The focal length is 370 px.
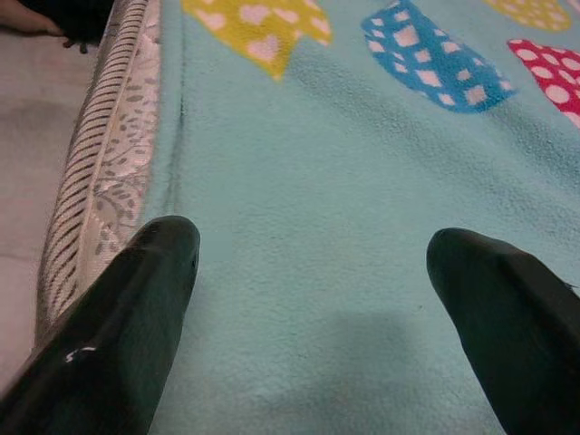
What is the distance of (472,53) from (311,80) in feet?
0.524

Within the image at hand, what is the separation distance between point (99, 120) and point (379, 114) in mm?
141

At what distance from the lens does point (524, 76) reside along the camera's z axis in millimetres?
287

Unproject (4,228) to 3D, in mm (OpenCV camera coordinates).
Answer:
(-441, 20, 560)

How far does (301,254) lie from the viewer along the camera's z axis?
14.1cm

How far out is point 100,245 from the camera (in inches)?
4.91

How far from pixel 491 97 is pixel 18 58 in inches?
36.29

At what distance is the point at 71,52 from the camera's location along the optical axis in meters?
0.808

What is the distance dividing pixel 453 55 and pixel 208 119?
0.204 m

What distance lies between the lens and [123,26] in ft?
0.651

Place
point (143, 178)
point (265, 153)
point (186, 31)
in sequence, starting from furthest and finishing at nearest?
point (186, 31)
point (265, 153)
point (143, 178)

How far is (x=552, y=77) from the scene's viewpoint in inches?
11.75

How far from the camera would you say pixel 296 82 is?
20.3 cm

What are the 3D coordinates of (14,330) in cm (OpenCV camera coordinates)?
(-36.9, 15.2, 48.7)

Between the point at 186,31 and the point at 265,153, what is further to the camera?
the point at 186,31

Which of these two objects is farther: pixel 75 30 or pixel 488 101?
pixel 75 30

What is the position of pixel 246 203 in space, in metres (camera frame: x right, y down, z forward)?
(-0.019, -0.005, 0.148)

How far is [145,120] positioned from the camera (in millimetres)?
159

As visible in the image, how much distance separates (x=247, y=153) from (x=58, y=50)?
87.6 centimetres

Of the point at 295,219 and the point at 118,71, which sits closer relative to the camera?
the point at 295,219

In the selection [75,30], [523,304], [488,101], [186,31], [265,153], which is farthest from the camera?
[75,30]

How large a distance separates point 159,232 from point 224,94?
0.376ft

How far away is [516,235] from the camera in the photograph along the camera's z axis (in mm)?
177
